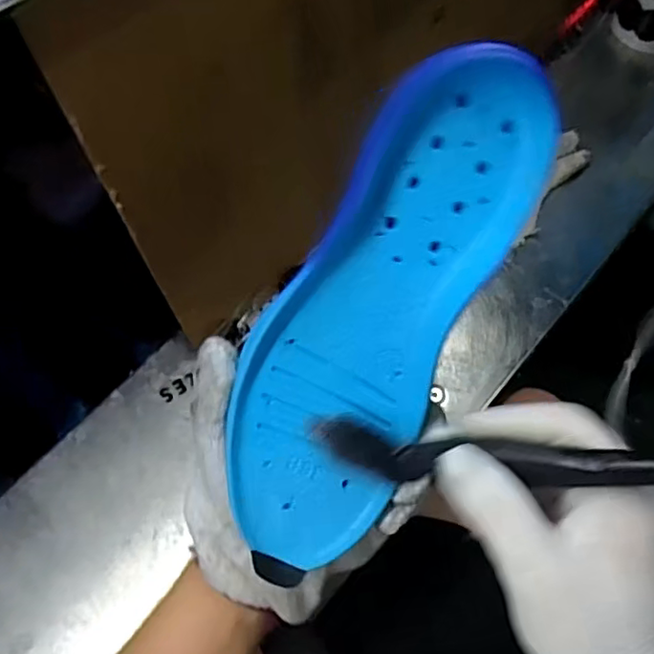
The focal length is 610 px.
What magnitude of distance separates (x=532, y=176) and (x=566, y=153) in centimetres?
37.6

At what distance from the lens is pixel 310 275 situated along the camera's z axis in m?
0.290

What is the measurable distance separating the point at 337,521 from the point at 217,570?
0.066 metres

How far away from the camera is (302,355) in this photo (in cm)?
30.3

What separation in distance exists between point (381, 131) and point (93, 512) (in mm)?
383

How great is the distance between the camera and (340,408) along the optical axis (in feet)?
1.020

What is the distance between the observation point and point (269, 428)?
0.307 m

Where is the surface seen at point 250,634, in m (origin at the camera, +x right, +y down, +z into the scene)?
(-0.040, 0.163, 0.323)

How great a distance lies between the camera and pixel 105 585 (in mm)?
465

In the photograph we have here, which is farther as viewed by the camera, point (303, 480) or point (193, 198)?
point (193, 198)

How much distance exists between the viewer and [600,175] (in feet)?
1.941

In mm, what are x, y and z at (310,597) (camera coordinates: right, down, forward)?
(-9, 146, 329)

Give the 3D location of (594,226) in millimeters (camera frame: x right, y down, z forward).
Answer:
(250, -94, 571)

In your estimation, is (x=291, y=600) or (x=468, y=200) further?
(x=291, y=600)

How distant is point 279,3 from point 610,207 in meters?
0.382

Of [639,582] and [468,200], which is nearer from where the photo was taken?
[639,582]

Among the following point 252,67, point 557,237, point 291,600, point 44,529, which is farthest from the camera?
point 557,237

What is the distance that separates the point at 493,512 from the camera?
9.03 inches

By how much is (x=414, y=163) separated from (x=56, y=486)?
1.298ft

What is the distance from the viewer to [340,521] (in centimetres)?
30.9

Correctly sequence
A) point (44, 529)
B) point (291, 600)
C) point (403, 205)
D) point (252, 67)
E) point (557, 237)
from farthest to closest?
point (557, 237)
point (44, 529)
point (252, 67)
point (291, 600)
point (403, 205)

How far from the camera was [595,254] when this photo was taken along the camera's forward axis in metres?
0.565
